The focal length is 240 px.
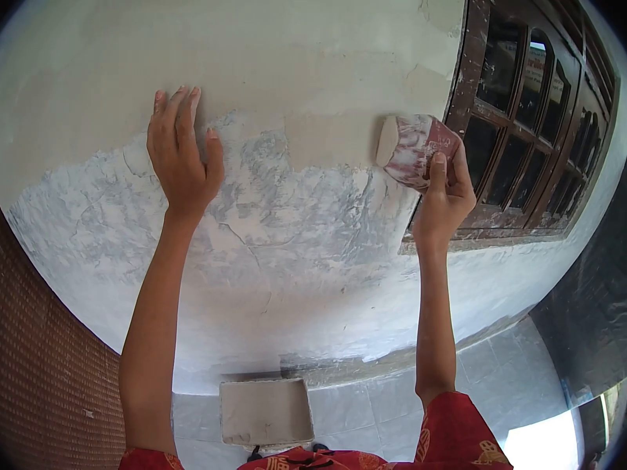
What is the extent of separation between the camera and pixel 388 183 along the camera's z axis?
13.65 inches

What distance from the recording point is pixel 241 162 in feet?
0.935

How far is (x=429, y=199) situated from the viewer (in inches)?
9.88

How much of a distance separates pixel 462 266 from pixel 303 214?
0.476 meters

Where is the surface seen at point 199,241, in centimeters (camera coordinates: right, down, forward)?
(-18.5, 1.0, 36.0)

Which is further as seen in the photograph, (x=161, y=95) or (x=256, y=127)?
(x=256, y=127)

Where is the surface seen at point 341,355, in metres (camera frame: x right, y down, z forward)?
(0.110, 0.462, 0.843)

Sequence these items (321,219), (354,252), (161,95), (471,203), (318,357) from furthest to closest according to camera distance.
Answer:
(318,357) > (354,252) > (321,219) > (471,203) > (161,95)

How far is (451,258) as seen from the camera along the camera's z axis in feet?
1.680

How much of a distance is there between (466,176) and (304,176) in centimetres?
20.8

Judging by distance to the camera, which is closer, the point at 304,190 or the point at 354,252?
the point at 304,190

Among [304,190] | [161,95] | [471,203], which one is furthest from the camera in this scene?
[304,190]

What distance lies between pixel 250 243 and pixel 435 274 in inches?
10.95

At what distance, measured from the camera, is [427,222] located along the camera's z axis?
0.843 feet

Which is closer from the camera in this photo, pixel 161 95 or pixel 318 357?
pixel 161 95

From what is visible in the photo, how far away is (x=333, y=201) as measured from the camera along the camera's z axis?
0.352 meters

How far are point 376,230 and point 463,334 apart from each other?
45.64 inches

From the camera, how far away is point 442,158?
25.0 cm

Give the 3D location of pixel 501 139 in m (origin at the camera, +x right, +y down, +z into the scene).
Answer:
(0.382, -0.197, 0.349)

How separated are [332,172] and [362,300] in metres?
0.357

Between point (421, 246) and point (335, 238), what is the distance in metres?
0.157

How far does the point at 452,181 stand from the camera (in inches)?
10.39

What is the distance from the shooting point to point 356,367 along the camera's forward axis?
3.327 feet
